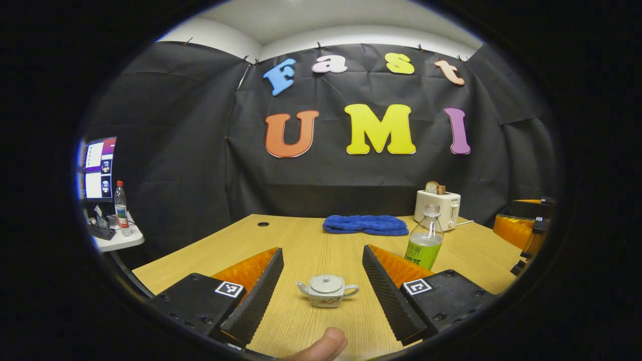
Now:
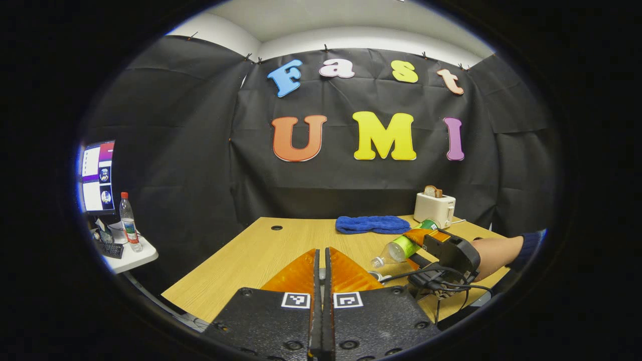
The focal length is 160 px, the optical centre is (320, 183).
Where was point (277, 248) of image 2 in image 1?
[254, 244]
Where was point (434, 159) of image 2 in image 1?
[436, 153]
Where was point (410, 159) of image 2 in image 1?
[408, 153]
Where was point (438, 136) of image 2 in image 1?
[440, 127]
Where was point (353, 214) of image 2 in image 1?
[346, 213]
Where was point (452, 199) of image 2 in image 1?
[456, 196]
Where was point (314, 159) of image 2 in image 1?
[305, 154]
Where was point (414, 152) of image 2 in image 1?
[412, 145]
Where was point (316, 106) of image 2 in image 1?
[309, 101]
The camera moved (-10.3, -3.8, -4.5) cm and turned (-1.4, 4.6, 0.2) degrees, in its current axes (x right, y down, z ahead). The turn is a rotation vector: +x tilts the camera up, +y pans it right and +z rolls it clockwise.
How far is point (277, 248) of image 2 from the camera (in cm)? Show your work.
Match in image 1: (254, 244)
Lens distortion: too large to triangulate
Estimated depth ~ 48.5 cm
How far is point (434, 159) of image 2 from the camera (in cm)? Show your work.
Match in image 1: (436, 153)
Lens distortion: too large to triangulate
Estimated depth ~ 69.5 cm
